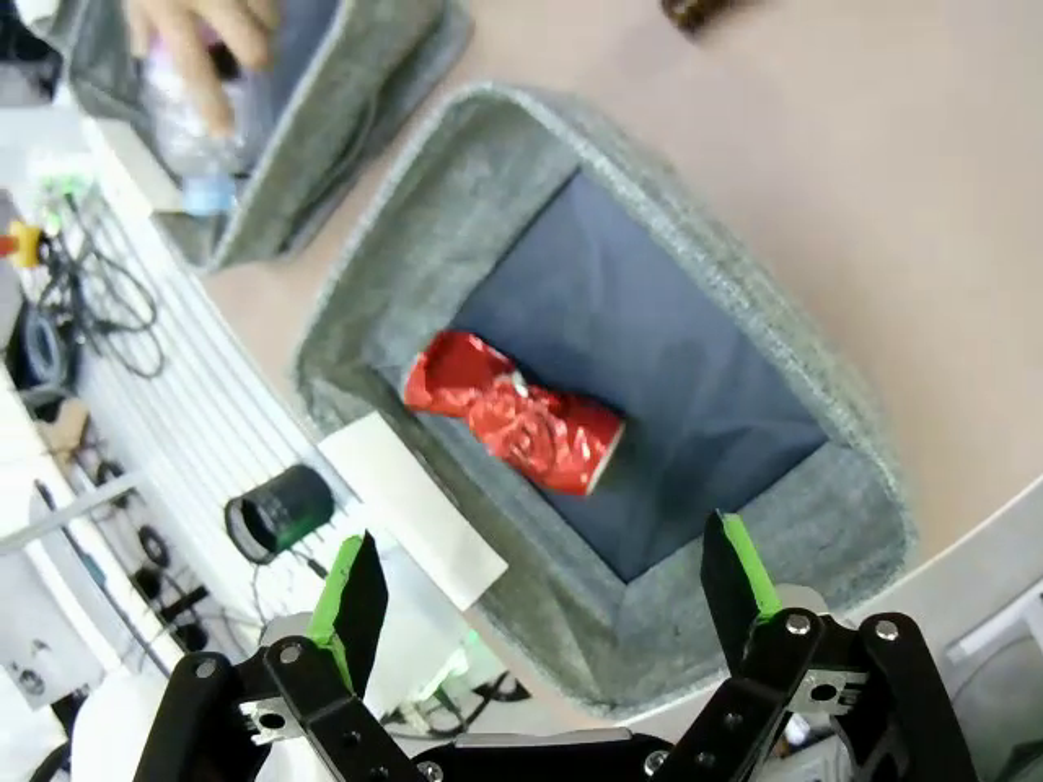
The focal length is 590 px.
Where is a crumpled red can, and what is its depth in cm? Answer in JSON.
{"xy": [512, 414], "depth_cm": 33.1}
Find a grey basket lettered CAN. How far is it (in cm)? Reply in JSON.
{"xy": [732, 279], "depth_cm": 20.6}
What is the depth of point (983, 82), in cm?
21.9
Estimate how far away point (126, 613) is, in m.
0.653
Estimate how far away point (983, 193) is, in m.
0.239
